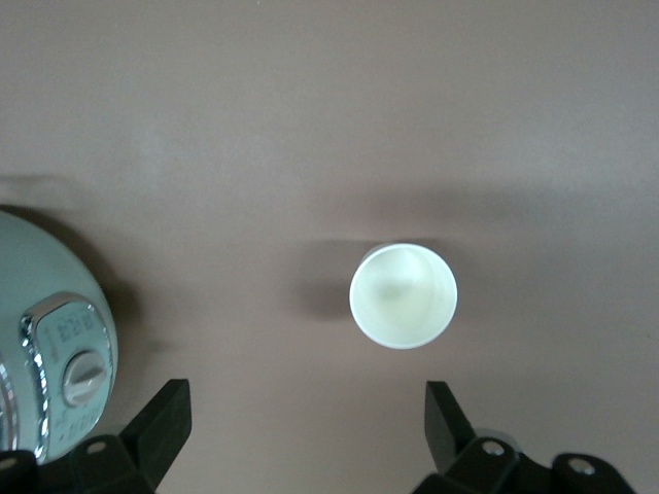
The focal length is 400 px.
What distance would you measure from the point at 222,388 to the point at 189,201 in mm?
183

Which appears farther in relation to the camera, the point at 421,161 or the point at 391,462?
the point at 391,462

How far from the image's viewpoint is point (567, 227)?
358mm

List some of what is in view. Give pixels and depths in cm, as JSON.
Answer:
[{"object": "rice cooker", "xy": [51, 382], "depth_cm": 27.1}]

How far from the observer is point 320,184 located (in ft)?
1.166

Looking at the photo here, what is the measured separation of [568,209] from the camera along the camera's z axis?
355mm

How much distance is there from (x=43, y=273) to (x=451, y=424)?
1.034 feet

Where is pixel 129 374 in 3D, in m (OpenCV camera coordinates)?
(-0.199, 0.120, 0.388)

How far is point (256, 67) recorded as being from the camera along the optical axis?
340 mm

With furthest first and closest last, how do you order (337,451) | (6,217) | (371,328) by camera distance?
(337,451) > (6,217) > (371,328)

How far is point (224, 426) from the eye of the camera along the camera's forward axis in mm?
396

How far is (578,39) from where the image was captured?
1.091 feet

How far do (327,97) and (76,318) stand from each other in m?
0.268

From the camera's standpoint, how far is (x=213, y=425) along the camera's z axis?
396mm

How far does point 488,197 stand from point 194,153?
26.5 cm

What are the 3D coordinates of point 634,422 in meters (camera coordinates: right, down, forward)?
(0.295, 0.167, 0.387)

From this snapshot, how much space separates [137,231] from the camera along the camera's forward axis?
36.5cm

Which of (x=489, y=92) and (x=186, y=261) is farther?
(x=186, y=261)
